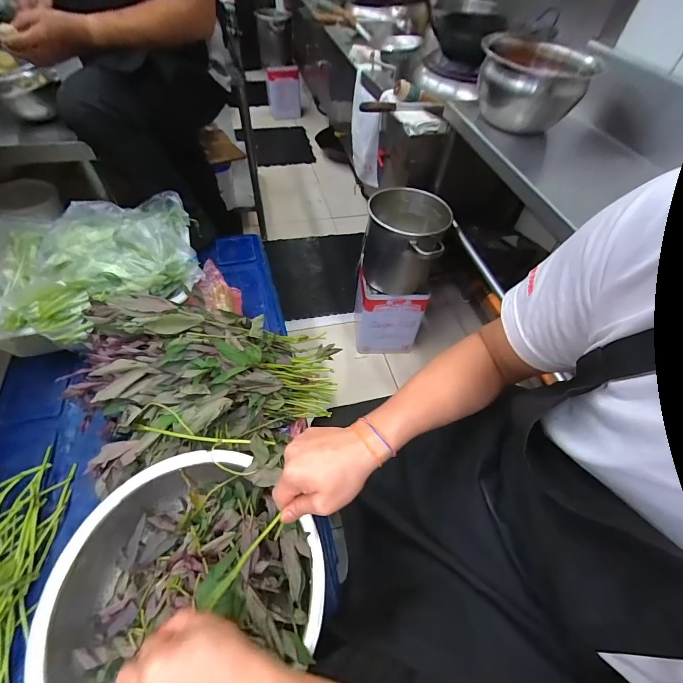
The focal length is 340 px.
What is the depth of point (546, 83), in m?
0.826
